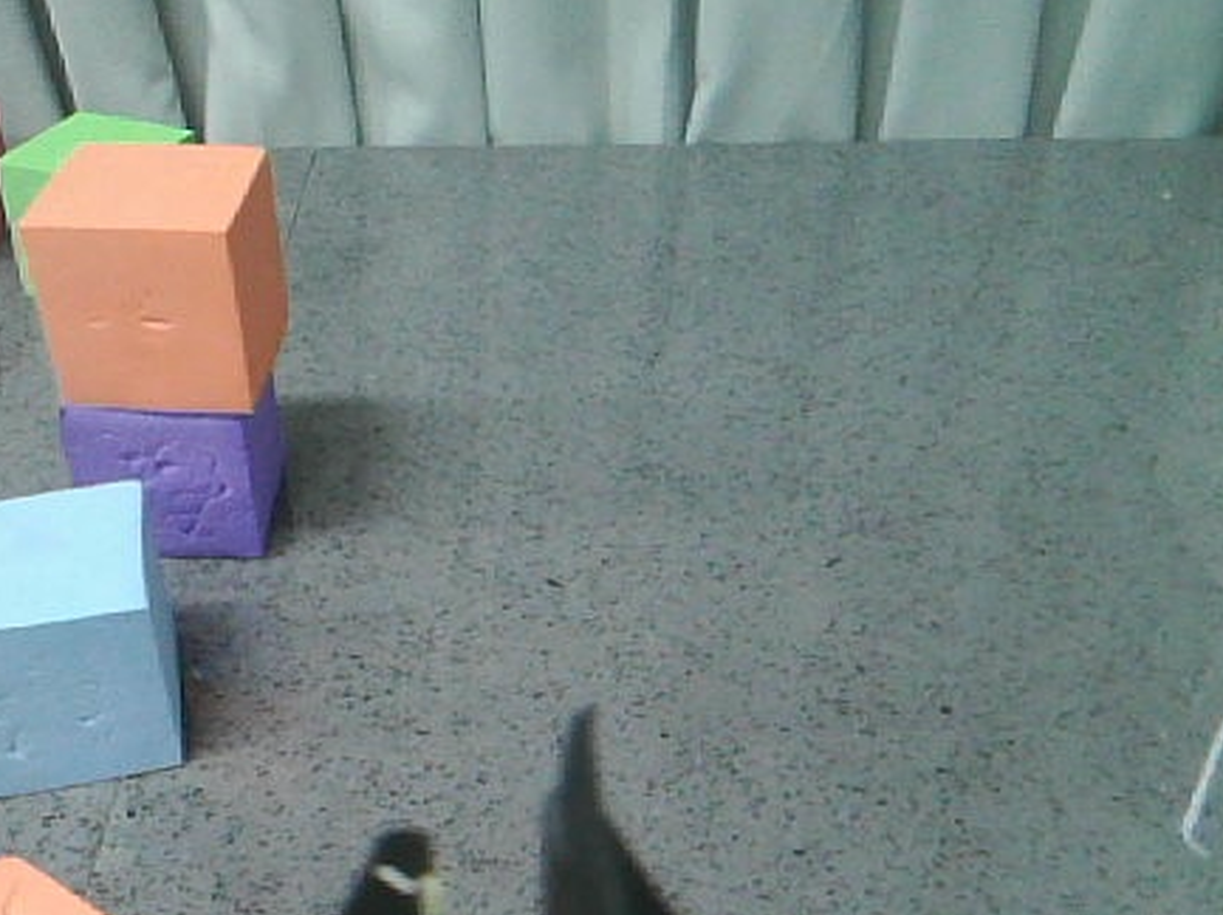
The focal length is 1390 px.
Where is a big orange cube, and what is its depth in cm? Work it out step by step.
Position in the image: (156, 261)
Endpoints: (153, 145), (153, 408)
Span in the image = 408 - 145 = 263 px
Physical span ≈ 8.2 cm
Distance = focal length · physical span / span in the image = 1390 · 8.2 / 263 = 43.3 cm
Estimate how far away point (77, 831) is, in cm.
38.1
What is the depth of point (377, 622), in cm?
44.4
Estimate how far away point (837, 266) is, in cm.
62.4
